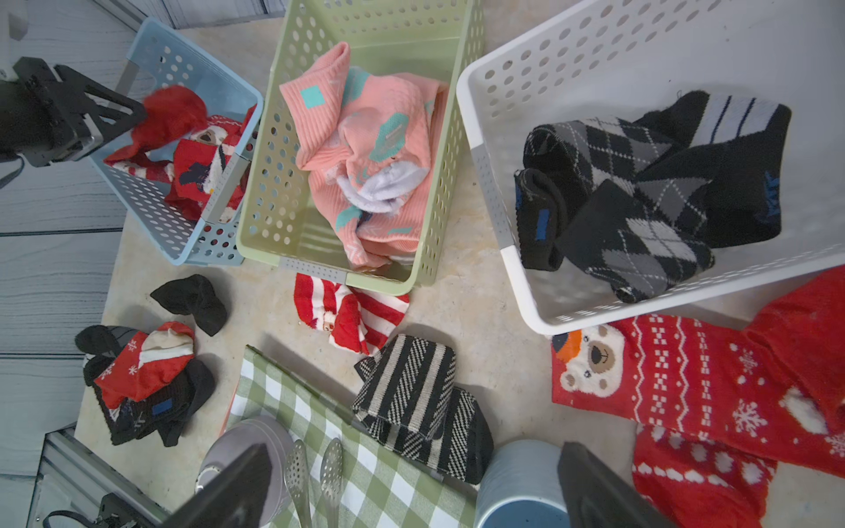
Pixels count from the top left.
If the red sock at column 702, row 481 is the target, which direction of camera turn would worsen the aim, left or right?
Answer:
left
Where should a text box go to avoid covering the white basket at column 611, row 59, right or left?
Answer:
left
A crop window starts centred on the image; to move it farther from the white basket at column 611, row 59, should it slide right or left?
Answer:
left
Which side of the red sock at column 702, row 481 do I nudge, left or right, so it ends up closer to the middle of the image?
Answer:
right
